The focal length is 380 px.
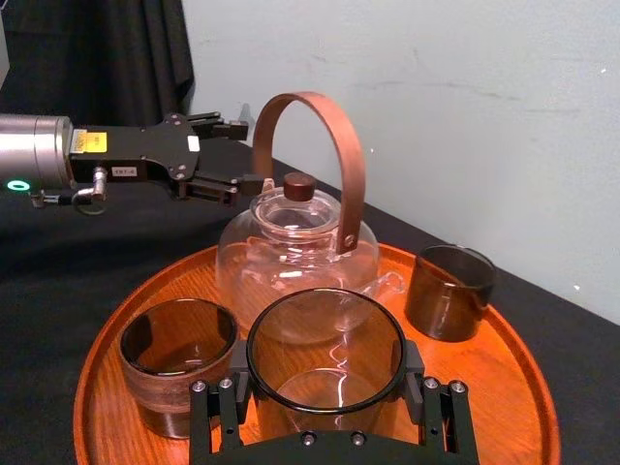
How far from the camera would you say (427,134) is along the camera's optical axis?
0.481 meters

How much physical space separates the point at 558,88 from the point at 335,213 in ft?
0.828

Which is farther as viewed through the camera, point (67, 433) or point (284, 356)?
point (67, 433)

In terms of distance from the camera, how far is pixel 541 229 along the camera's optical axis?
40.6 cm

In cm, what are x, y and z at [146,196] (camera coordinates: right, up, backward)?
(-24.7, 6.3, -56.7)

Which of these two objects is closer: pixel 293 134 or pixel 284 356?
pixel 284 356

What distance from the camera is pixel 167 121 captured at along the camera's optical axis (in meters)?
0.347

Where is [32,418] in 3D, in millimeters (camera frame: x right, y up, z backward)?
(-183, -117, -247)

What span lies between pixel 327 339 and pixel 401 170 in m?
0.378

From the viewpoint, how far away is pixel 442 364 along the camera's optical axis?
0.988 feet

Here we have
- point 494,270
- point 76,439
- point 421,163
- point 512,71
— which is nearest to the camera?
point 76,439

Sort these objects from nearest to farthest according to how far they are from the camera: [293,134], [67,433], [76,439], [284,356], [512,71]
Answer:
1. [284,356]
2. [76,439]
3. [67,433]
4. [512,71]
5. [293,134]

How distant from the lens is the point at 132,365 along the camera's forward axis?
208 mm

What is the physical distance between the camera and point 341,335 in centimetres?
19.7

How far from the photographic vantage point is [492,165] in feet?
1.403

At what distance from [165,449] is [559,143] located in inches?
16.66

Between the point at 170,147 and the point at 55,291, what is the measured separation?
0.183 metres

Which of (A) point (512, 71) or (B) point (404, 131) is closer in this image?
(A) point (512, 71)

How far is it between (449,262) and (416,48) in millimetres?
278

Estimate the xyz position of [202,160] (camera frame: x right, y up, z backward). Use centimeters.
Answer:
(-20.9, 15.0, -72.9)

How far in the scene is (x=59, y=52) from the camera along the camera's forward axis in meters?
0.768

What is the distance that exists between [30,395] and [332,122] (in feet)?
0.916

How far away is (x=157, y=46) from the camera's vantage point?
2.904 feet
